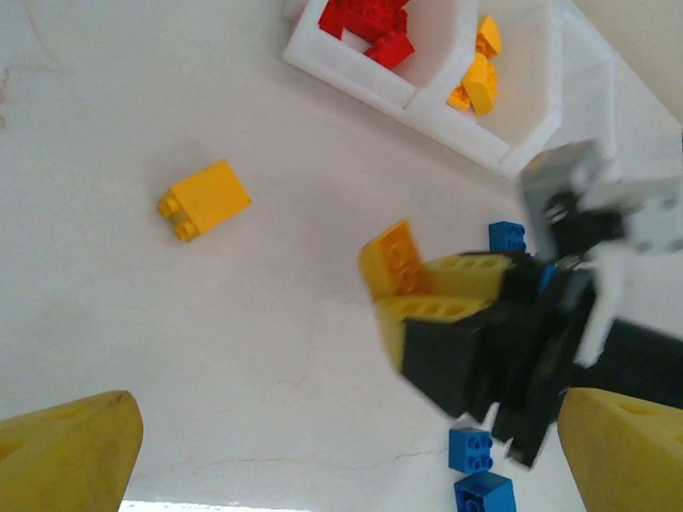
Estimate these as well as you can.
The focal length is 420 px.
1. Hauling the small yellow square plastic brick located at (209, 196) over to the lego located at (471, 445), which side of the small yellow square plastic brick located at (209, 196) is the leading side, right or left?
right
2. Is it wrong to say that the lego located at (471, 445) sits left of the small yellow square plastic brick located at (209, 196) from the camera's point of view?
yes
